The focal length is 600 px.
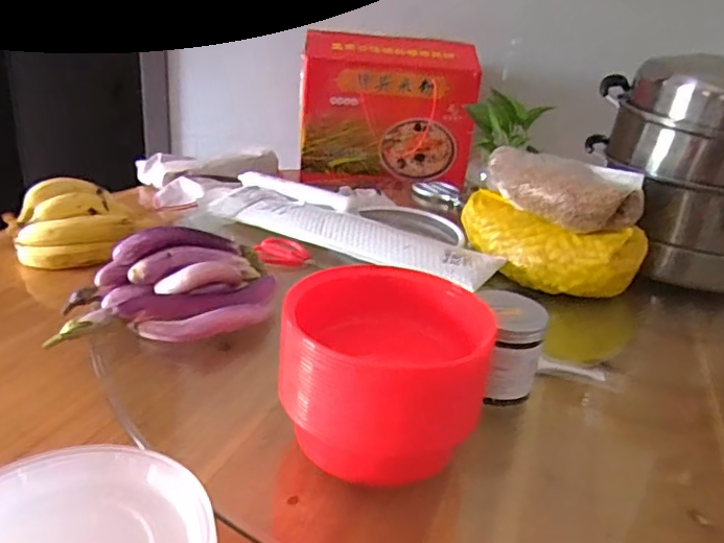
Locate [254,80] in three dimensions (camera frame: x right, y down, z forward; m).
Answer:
(-0.256, -0.454, 1.421)

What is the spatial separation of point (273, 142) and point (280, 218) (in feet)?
1.808

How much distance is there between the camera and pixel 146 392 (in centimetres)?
60.8

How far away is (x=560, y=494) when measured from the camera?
21.21 inches

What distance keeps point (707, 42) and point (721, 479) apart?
4.675 ft

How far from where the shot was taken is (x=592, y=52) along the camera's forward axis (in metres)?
1.837

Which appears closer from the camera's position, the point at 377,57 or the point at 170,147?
the point at 377,57

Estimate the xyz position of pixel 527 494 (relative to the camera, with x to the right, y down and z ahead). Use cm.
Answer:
(14.9, 20.1, 53.7)

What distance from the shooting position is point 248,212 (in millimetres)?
981

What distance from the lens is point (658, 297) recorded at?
945 mm

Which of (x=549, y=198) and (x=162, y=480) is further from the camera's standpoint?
(x=549, y=198)

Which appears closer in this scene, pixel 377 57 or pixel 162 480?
pixel 162 480

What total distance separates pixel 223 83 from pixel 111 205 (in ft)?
2.025

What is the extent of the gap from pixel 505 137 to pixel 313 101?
0.429 meters

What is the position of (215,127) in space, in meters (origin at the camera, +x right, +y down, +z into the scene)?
(-0.365, -0.359, 1.491)

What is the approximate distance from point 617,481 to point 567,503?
60 mm

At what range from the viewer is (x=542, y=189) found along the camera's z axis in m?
0.798

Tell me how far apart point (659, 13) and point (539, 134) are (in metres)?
0.474

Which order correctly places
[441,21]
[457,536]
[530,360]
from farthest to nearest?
[441,21]
[530,360]
[457,536]

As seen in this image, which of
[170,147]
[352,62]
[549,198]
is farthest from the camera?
[170,147]

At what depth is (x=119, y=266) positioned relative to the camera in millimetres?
679

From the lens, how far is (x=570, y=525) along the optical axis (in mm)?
505

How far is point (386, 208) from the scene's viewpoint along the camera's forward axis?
1.083 meters
